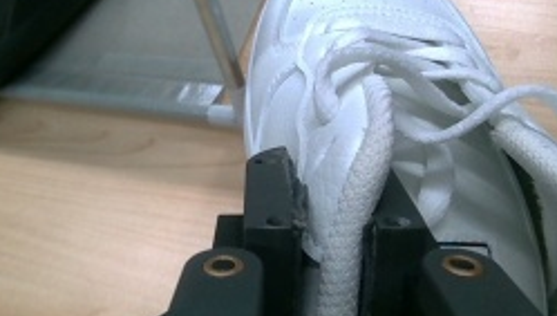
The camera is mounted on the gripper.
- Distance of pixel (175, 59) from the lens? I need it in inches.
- Around 12.4 inches.
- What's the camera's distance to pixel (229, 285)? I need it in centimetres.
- Around 6.8 centimetres.
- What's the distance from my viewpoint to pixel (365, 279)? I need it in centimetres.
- Around 8.2 centimetres.
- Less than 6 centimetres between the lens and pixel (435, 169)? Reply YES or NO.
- NO.
